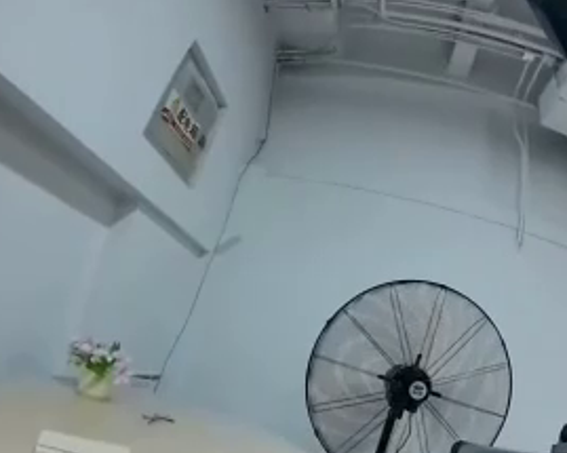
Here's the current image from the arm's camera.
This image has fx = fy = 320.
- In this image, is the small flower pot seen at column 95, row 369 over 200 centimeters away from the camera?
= nope
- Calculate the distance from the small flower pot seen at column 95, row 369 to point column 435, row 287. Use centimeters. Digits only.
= 116.7
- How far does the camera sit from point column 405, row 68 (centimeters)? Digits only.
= 235.2
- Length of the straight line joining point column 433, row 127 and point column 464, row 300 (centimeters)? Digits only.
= 149.3
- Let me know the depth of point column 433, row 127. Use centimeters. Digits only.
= 214.3
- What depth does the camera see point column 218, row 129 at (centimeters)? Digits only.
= 181.5
